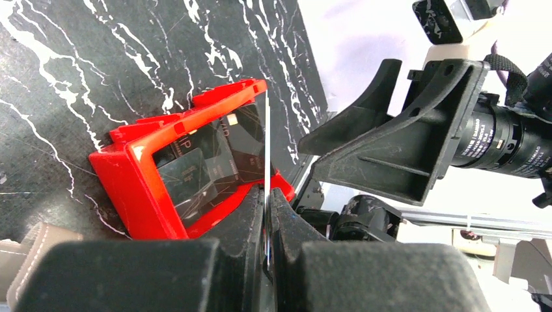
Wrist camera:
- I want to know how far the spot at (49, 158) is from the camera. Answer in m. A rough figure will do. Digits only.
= 0.18
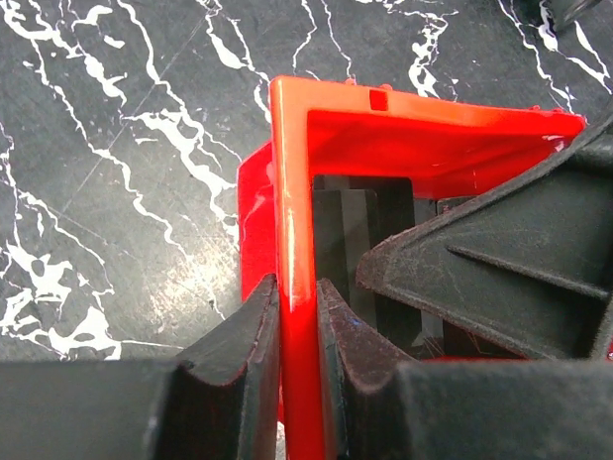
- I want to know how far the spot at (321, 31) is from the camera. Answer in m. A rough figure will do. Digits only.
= 0.27
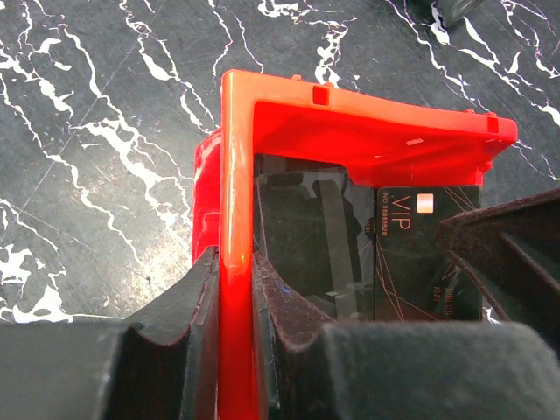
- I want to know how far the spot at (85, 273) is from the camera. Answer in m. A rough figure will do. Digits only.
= 0.22
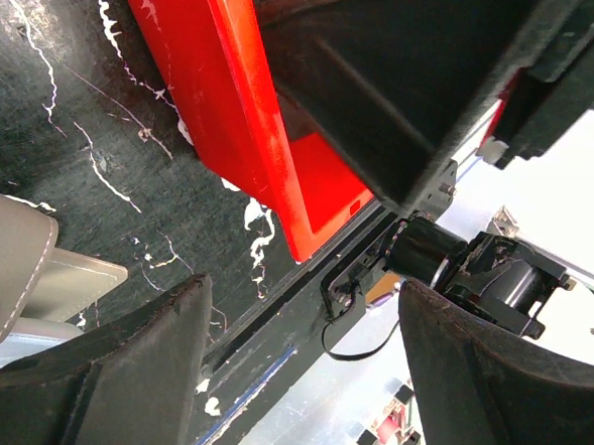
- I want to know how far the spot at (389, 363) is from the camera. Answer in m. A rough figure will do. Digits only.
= 0.66
